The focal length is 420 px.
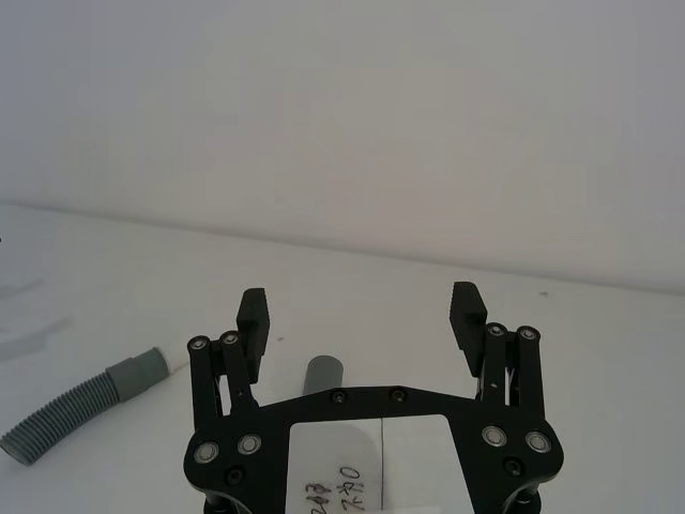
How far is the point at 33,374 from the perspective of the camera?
0.326m

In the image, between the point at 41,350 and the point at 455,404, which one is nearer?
the point at 455,404

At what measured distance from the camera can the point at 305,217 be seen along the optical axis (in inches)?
20.42

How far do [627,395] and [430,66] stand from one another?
343 millimetres

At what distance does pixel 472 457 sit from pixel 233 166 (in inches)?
18.11

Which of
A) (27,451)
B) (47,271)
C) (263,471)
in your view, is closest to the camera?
(263,471)

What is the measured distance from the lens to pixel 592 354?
0.381 m

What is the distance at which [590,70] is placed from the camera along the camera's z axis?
380 millimetres

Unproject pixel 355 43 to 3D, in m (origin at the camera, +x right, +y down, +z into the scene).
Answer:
(0.011, -0.211, 0.413)

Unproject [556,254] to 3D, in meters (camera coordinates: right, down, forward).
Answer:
(0.241, -0.003, 0.477)

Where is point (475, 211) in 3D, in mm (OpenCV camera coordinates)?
(146, -51, 470)

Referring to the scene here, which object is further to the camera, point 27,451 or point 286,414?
point 27,451

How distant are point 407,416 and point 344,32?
39.8cm

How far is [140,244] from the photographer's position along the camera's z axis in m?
0.495

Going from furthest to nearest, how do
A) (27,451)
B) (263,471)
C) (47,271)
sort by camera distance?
(47,271)
(27,451)
(263,471)

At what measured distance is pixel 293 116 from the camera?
45.8 centimetres

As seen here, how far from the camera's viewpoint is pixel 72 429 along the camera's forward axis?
0.932 ft

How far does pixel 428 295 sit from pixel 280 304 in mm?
155

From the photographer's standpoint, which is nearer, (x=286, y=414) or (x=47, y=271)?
(x=286, y=414)

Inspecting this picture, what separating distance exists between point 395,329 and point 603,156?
267 mm

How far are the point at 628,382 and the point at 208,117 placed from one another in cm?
49.5

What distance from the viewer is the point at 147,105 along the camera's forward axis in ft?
1.591

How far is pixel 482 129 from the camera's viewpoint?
1.393 ft
